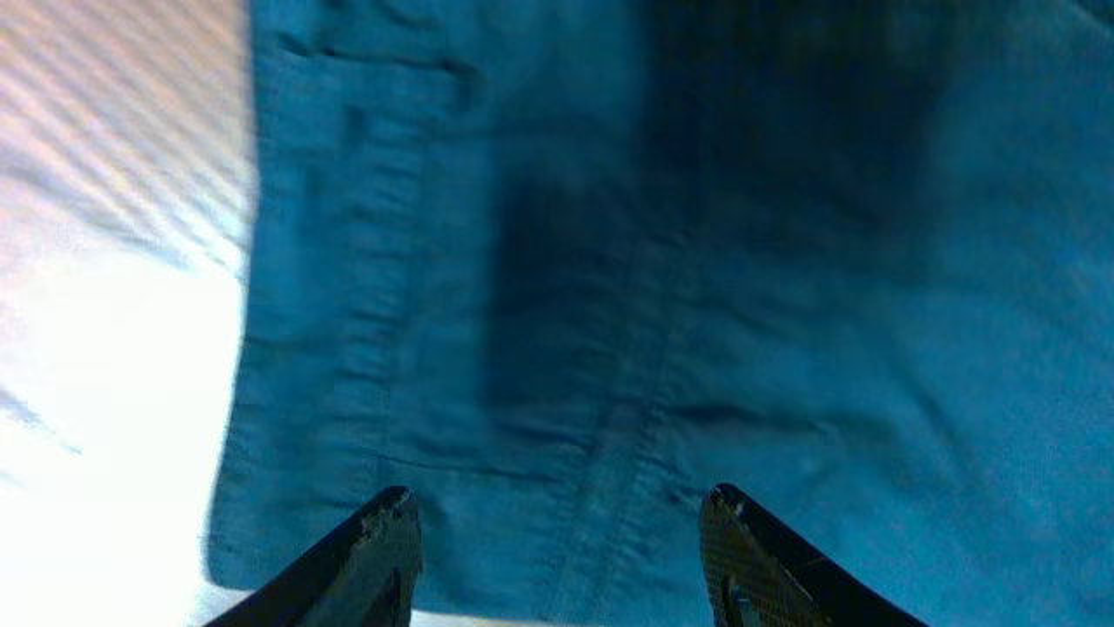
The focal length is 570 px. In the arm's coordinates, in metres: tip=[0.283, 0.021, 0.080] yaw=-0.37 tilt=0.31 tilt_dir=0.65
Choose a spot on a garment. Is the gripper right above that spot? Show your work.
Garment: at (683, 246)
Going straight down, the gripper lands at: (511, 365)
Error right in the image ≈ 0.055 m
Error up in the image ≈ 0.038 m
Image right, in the arm's axes = (cos(yaw), sin(yaw)) = (cos(-0.37), sin(-0.37)) = (0.932, -0.362)
Image up, in the arm's axes = (-sin(yaw), cos(yaw)) = (0.362, 0.932)
Move = error right · image right + error up · image up = 0.055 · (0.932, -0.362) + 0.038 · (0.362, 0.932) = (0.065, 0.016) m
Target = tip + move = (0.283, 0.021) + (0.065, 0.016) = (0.348, 0.037) m
Distance to move = √(0.065² + 0.016²) = 0.067 m
Lined up (within 0.02 m)? 0.067 ≥ 0.02, so no
